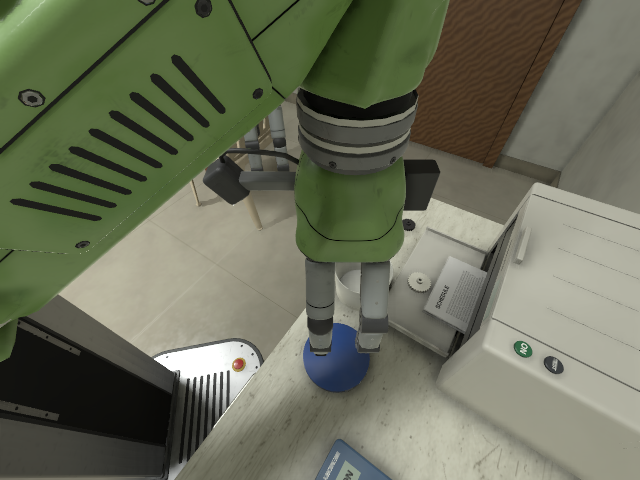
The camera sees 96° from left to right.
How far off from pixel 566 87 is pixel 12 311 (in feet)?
7.438

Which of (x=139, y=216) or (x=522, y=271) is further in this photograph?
(x=522, y=271)

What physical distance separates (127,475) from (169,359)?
380mm

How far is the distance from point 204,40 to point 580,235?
540 mm

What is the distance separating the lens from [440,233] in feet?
2.083

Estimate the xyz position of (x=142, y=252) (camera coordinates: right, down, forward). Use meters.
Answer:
(-1.011, 0.071, 1.628)

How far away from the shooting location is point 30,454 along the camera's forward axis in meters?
0.443

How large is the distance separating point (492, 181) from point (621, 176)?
3.102ft

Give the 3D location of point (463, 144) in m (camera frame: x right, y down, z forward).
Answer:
(1.038, -0.691, 2.068)

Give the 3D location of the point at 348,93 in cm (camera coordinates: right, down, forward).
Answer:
(1.1, -5.6, 10.9)

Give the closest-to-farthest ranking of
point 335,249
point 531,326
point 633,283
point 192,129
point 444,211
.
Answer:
1. point 192,129
2. point 335,249
3. point 531,326
4. point 633,283
5. point 444,211

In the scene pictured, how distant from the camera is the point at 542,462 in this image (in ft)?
1.335

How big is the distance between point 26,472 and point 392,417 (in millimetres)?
563

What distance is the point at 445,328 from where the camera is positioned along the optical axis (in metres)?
0.504

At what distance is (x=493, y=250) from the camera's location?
0.599 metres

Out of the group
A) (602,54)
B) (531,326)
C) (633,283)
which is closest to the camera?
(531,326)

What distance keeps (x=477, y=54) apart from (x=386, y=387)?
6.504ft

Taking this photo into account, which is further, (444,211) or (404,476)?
(444,211)

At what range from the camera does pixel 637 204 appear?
85.5cm

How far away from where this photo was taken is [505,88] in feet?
5.627

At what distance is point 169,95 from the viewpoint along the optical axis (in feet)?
0.256

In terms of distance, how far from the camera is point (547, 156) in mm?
1851

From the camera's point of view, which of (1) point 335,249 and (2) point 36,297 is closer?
(2) point 36,297
